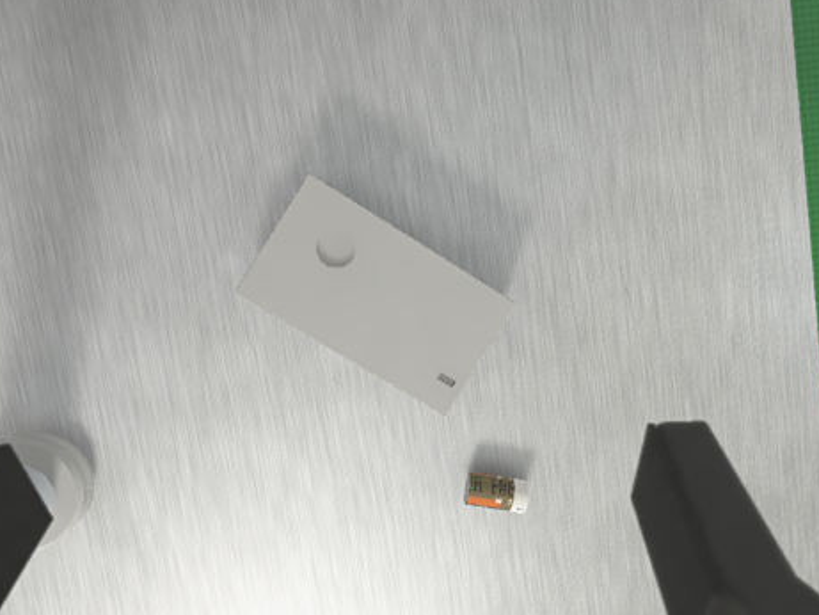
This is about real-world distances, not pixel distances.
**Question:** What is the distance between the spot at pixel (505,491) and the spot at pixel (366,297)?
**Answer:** 19.8 centimeters

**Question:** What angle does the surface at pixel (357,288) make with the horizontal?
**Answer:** 0°

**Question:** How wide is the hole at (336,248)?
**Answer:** 2.8 centimeters

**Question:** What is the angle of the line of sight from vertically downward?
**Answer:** 7°

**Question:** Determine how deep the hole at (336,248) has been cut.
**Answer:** 0.4 centimeters

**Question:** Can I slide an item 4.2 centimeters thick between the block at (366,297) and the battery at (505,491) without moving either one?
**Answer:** yes

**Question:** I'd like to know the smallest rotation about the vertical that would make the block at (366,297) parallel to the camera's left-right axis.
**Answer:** 32°

